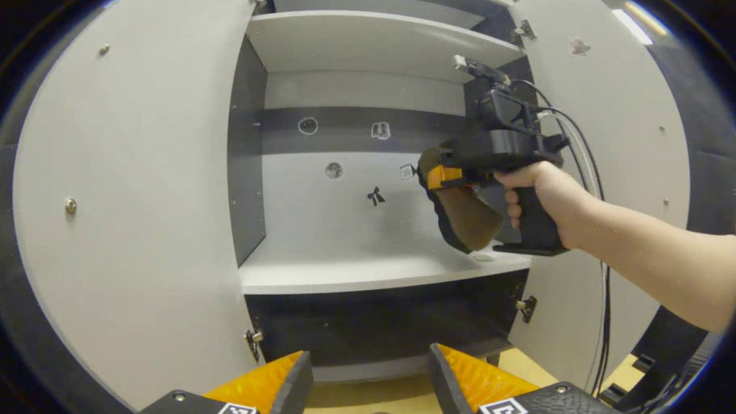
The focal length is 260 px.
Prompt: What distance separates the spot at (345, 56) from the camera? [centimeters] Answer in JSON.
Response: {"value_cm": 43.9}

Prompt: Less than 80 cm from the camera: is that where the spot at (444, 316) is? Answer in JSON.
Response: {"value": true}

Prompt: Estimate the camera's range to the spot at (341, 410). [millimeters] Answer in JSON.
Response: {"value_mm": 344}

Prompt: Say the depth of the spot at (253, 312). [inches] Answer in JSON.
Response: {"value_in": 12.7}

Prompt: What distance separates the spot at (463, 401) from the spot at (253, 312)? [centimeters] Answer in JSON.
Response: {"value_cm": 33.6}

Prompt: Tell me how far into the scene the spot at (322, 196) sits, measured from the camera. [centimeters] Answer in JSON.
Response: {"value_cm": 53.0}

